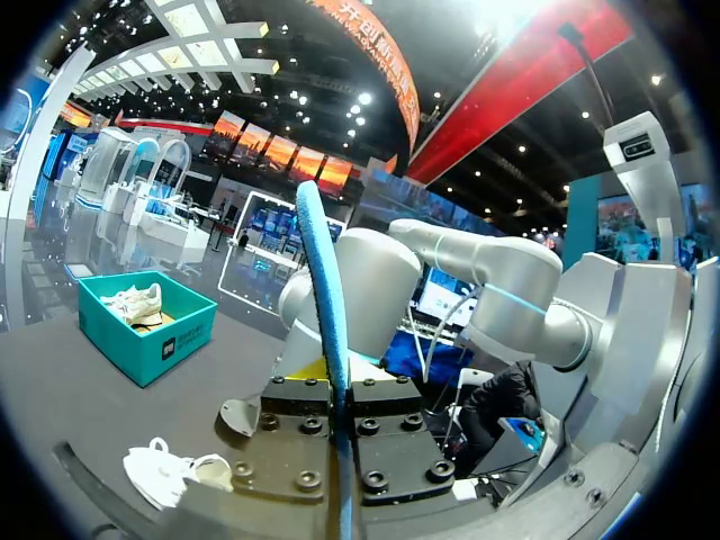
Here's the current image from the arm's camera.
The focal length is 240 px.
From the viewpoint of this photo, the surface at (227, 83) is 412.9 centimeters away.
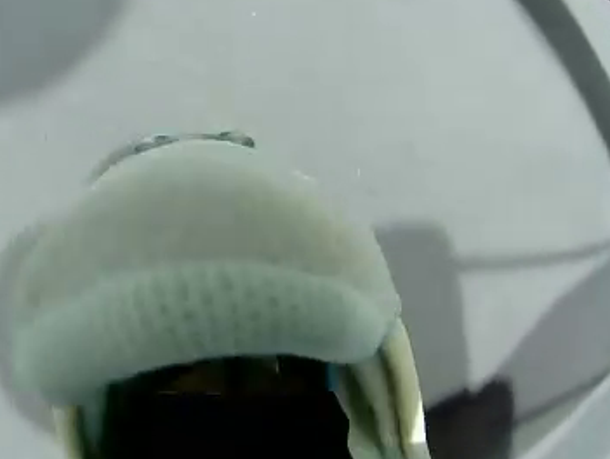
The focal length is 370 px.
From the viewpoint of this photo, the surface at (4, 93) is 12.3 centimeters away.
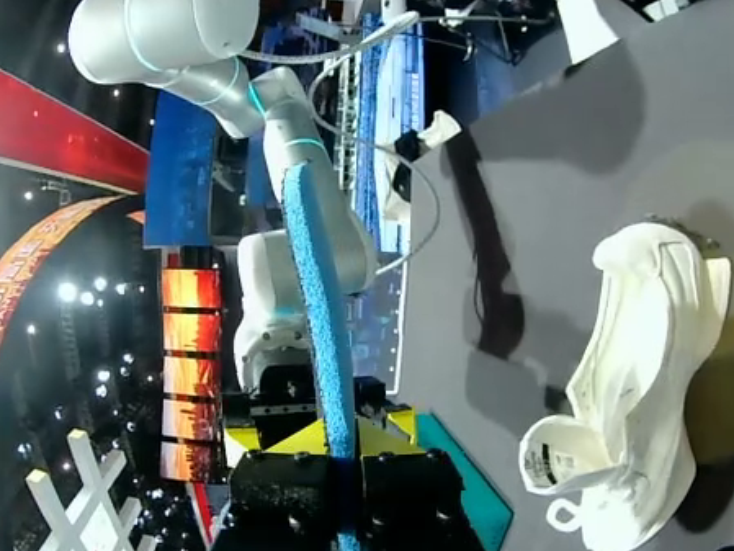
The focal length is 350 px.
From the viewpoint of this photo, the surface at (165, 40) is 20.4 centimeters away.
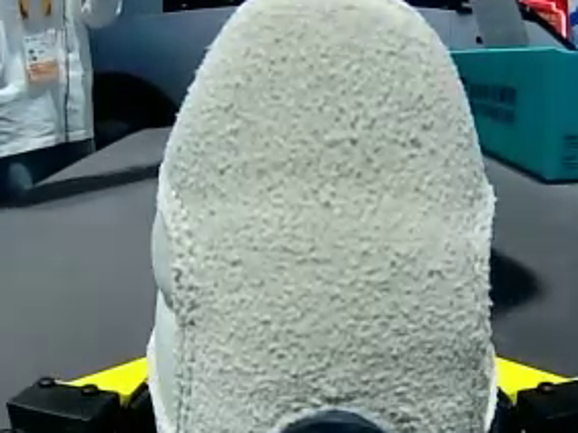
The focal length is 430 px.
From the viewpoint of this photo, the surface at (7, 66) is 86.3 centimeters away.
